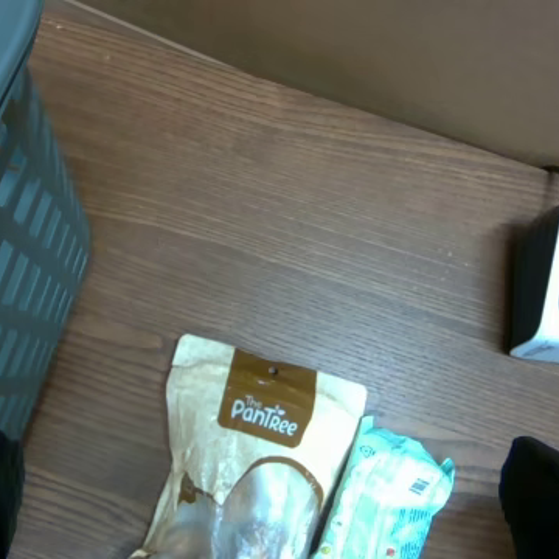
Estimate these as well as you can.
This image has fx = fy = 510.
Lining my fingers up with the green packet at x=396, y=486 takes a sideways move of 10.3 cm to the right.
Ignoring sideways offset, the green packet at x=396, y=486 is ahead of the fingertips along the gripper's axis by 19.8 cm.
